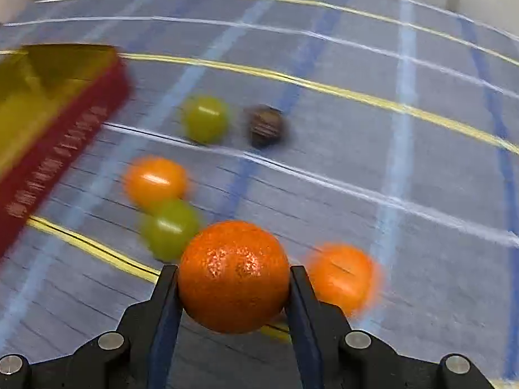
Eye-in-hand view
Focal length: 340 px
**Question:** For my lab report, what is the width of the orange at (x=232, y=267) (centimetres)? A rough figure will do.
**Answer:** 4 centimetres

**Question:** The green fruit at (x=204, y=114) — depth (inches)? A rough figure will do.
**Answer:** 10 inches

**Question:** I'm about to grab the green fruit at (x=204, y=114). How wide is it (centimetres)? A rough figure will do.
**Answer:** 4 centimetres

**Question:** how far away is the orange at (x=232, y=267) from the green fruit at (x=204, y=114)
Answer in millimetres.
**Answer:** 164 millimetres

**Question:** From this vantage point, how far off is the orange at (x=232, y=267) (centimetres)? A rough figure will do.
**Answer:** 10 centimetres

